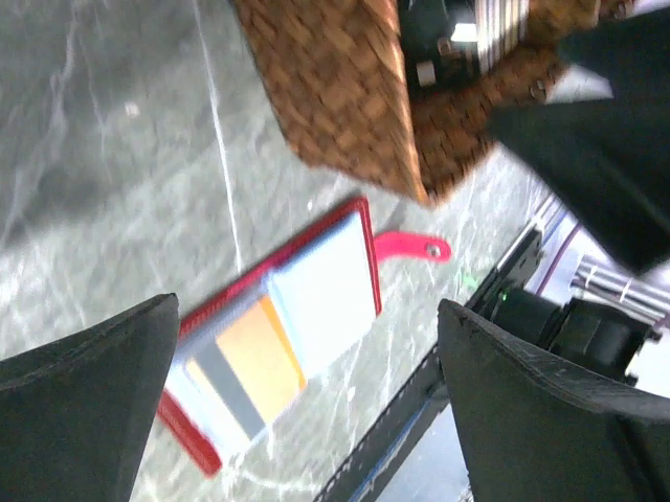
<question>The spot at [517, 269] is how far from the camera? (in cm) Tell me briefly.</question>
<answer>The depth of the spot at [517, 269] is 51.7 centimeters.</answer>
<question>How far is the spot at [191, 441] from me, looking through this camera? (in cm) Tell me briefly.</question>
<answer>The spot at [191, 441] is at a depth of 23.7 centimeters.</answer>
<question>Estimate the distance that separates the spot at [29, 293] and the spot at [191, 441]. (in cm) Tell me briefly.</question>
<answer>Taking depth into account, the spot at [29, 293] and the spot at [191, 441] are 12.1 centimeters apart.</answer>
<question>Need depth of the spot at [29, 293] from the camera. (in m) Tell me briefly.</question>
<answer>The spot at [29, 293] lies at roughly 0.159 meters from the camera.</answer>
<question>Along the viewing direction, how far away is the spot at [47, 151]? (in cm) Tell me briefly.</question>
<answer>The distance from the camera to the spot at [47, 151] is 14.7 centimeters.</answer>
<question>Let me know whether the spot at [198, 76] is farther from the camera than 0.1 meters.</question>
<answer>yes</answer>
